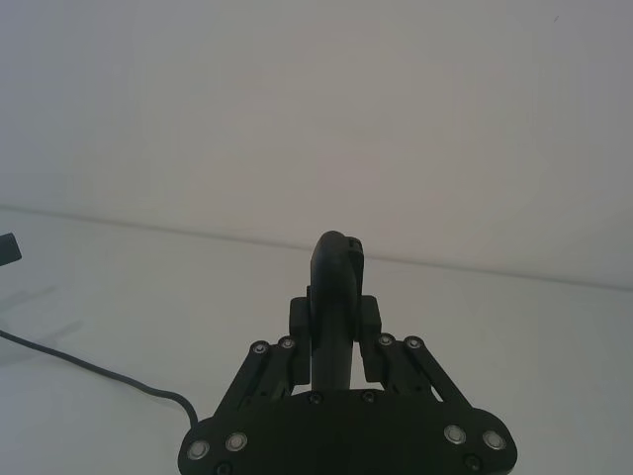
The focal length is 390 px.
[request] Where along the depth axis is pixel x=335, y=381, counting from the camera?
A: 8 centimeters
B: 16 centimeters
C: 4 centimeters
D: 32 centimeters
[reply] B
[request] What's the distance from my viewpoint to pixel x=84, y=342?
A: 19 centimeters
B: 77 centimeters
C: 38 centimeters
[reply] C
[request] distance from camera to pixel x=298, y=201?
A: 55 centimeters
B: 87 centimeters
[reply] A
[request] Which is nearest the camera out of pixel x=392, y=449 and pixel x=609, y=52?
A: pixel x=609, y=52
B: pixel x=392, y=449
[reply] B
[request] Could you check if pixel x=257, y=50 is closer to the camera than 20 centimeters?
A: Yes
B: No
[reply] B
[request] How long would a straight line from pixel x=257, y=50 to pixel x=154, y=433 be?
A: 42 centimeters
B: 87 centimeters
[reply] A
[request] What's the depth to pixel x=154, y=433?
A: 47 centimeters
B: 75 centimeters
C: 30 centimeters
[reply] C
